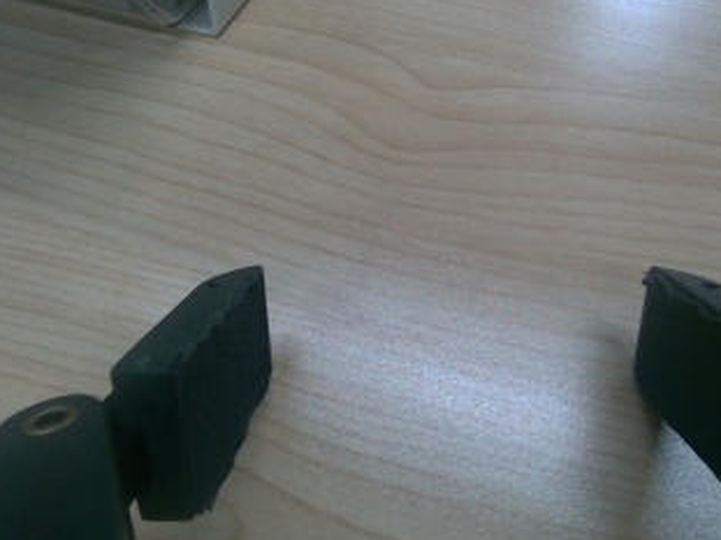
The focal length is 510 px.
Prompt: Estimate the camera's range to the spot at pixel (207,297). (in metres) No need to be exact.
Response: 0.08 metres from the camera.

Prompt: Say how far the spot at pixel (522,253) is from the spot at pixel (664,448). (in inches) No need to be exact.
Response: Straight line: 2 inches.

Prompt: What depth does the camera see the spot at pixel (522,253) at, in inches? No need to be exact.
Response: Maybe 5 inches.

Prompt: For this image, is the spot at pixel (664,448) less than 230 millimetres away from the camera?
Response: yes

